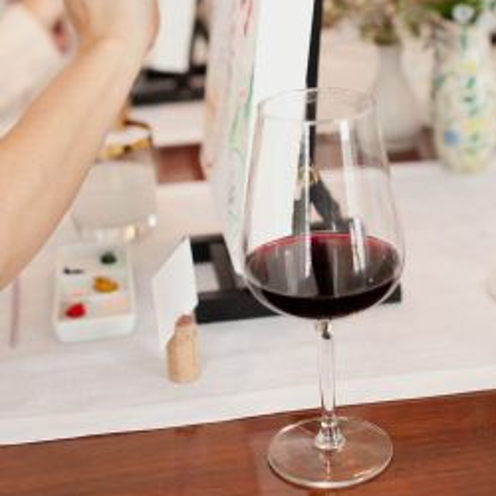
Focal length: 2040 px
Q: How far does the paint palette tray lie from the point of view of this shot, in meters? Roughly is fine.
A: 1.5 m
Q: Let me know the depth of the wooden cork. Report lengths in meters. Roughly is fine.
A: 1.4 m
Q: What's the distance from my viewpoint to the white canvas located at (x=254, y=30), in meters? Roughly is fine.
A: 1.4 m
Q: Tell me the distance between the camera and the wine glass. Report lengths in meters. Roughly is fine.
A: 1.2 m
